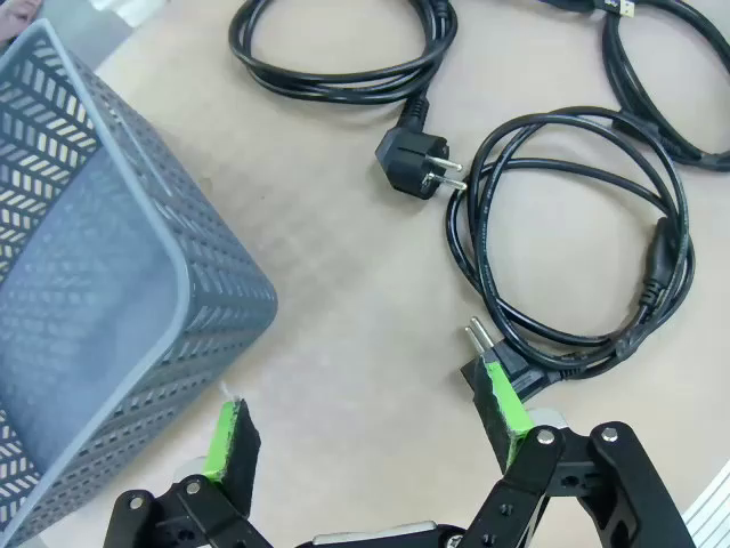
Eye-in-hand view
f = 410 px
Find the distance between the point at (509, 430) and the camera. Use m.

About 0.105 m.

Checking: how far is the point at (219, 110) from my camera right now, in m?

About 0.263 m.

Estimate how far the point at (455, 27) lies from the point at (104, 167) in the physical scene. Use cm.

About 27.5 cm.

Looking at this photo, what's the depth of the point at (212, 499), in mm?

About 88 mm.

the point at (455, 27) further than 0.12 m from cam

Yep.

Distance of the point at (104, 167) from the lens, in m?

About 0.268 m.

